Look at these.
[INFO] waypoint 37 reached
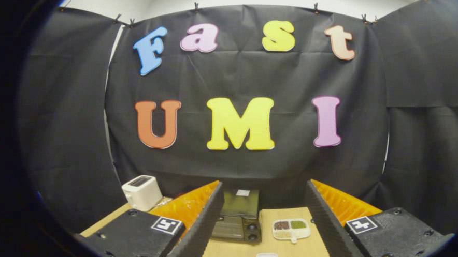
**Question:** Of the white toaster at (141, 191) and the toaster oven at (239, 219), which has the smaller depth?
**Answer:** The toaster oven.

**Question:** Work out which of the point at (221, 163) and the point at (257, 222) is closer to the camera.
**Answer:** The point at (257, 222).

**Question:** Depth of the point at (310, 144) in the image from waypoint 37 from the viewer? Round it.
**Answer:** Approximately 78 centimeters.

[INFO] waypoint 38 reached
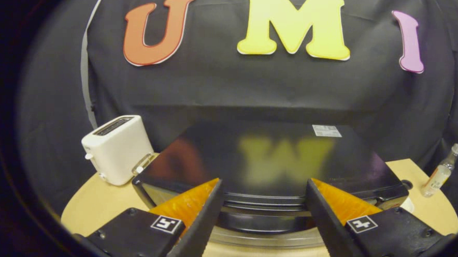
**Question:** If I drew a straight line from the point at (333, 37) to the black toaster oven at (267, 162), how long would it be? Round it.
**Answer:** Approximately 48 centimeters.

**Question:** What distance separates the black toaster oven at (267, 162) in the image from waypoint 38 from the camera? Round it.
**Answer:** Approximately 20 centimeters.

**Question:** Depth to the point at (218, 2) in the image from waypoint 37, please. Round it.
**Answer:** Approximately 81 centimeters.

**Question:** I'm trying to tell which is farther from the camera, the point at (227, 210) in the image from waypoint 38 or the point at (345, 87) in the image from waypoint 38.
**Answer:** The point at (345, 87) in the image from waypoint 38.

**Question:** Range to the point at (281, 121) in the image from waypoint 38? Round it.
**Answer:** Approximately 48 centimeters.

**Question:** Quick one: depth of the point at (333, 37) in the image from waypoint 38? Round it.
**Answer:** Approximately 36 centimeters.

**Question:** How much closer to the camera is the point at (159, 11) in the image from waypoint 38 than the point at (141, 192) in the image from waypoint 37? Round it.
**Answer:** 28 centimeters.

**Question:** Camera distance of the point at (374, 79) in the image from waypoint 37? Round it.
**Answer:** Approximately 65 centimeters.

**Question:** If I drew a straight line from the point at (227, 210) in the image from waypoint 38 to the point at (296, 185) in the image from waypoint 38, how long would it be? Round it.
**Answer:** Approximately 8 centimeters.

